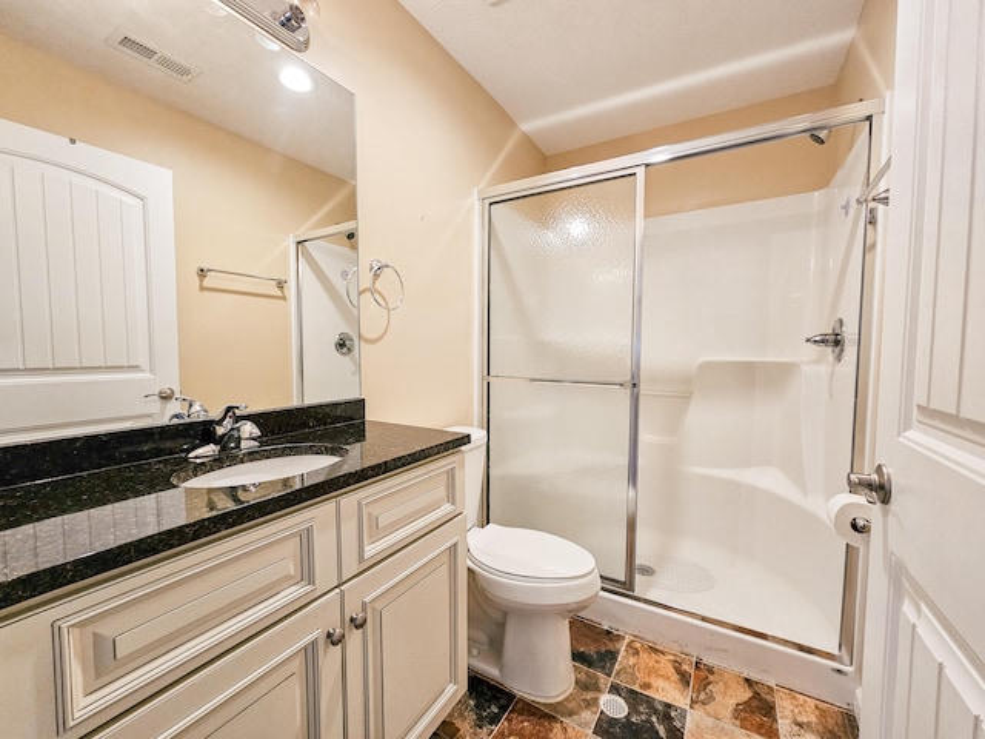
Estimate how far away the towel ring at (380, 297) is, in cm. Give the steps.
Edges: (386, 261), (386, 312)
True size ~ 18.6 cm
Apparent size = 312 - 261 = 51 px
Focal length ~ 410 px
Distance = focal length * true size / apparent size = 410 * 18.6 / 51 = 149.5 cm
